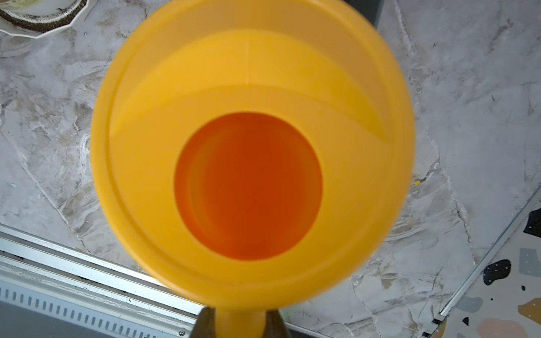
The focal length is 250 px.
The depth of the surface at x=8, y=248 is 319 mm.
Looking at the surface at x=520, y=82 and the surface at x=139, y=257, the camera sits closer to the surface at x=139, y=257.
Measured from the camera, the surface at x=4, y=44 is 252 mm away.
